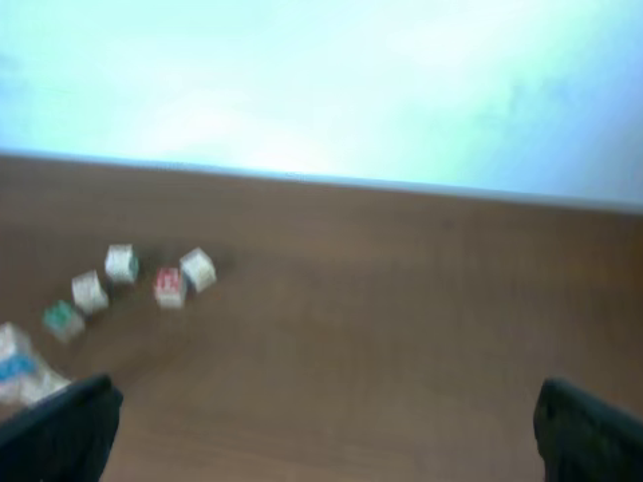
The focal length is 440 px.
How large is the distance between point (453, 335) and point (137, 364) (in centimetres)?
37.9

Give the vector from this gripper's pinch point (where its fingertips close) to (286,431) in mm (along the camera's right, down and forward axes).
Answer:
(-38, 168, 367)

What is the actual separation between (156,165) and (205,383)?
1.300 feet

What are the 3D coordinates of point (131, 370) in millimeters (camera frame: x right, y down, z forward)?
(-221, 151, 506)

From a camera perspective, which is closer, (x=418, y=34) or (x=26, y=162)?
(x=418, y=34)

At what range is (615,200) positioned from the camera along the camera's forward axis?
0.649m

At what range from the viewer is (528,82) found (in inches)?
20.63

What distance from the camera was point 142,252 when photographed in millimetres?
613

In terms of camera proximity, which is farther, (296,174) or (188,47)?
(296,174)

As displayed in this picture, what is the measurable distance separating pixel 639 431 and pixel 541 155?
61.7 cm

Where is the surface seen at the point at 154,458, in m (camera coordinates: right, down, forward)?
(-0.172, 0.224, 0.447)

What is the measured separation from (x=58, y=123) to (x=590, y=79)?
0.757 m

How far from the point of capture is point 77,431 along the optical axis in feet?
0.264

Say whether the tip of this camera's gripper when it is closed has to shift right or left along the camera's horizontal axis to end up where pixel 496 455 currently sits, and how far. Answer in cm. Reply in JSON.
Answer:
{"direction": "right", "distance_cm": 18.0}

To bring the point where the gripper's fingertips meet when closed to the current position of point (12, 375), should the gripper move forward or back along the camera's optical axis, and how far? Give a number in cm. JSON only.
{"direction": "forward", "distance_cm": 28.0}

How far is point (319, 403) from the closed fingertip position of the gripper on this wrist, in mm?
412

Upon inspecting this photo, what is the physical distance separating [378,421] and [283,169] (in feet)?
1.324

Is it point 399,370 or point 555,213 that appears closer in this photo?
point 399,370

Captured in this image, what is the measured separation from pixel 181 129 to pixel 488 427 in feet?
1.877

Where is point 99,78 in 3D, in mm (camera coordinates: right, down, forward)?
(-310, -228, 605)

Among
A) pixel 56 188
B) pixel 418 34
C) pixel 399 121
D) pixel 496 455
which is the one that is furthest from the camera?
pixel 56 188

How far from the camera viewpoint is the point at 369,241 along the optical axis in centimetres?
62.2

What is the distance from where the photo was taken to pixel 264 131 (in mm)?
640

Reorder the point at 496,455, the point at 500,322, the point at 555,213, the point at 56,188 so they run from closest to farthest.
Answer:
1. the point at 496,455
2. the point at 500,322
3. the point at 555,213
4. the point at 56,188

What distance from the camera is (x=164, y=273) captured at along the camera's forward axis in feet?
1.809

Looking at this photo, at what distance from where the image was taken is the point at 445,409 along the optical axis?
18.71 inches

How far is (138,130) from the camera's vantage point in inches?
26.44
